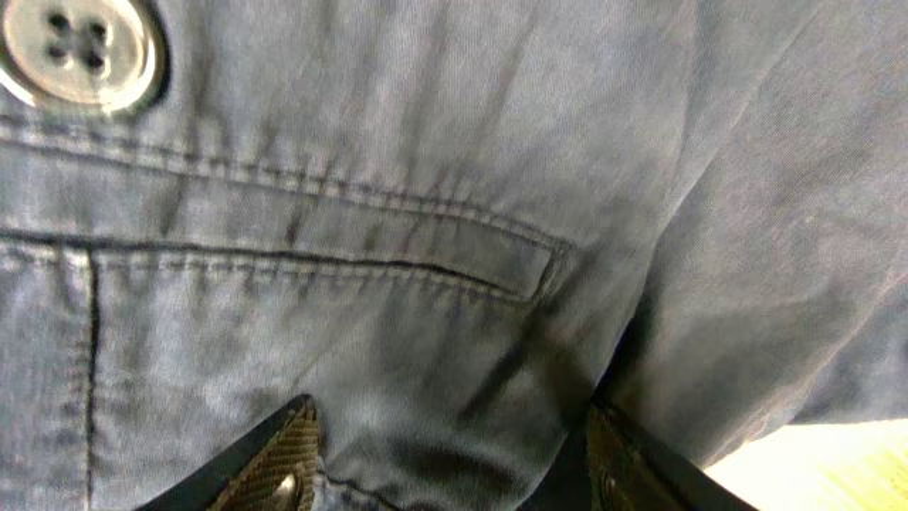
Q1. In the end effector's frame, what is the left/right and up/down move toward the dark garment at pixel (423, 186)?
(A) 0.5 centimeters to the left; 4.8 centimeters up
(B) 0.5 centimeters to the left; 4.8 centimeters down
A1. A

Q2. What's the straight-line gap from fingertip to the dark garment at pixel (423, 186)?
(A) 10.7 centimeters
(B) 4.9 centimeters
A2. B

